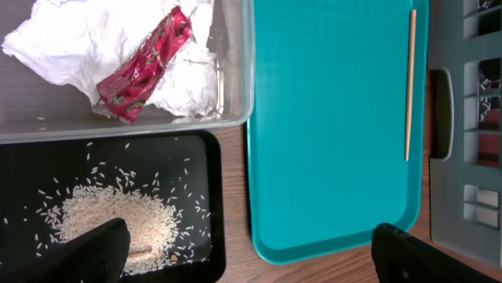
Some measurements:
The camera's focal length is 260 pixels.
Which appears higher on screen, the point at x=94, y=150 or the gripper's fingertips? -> the point at x=94, y=150
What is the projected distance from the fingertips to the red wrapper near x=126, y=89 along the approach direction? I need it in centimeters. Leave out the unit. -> 16.6
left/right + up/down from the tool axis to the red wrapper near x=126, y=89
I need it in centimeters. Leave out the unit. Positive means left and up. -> (11.8, 1.2)
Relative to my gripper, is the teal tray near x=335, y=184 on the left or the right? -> right
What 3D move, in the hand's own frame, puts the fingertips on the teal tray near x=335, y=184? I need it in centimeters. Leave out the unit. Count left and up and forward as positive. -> (-12.8, -15.8, 25.3)
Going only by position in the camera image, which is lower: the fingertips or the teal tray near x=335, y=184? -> the fingertips
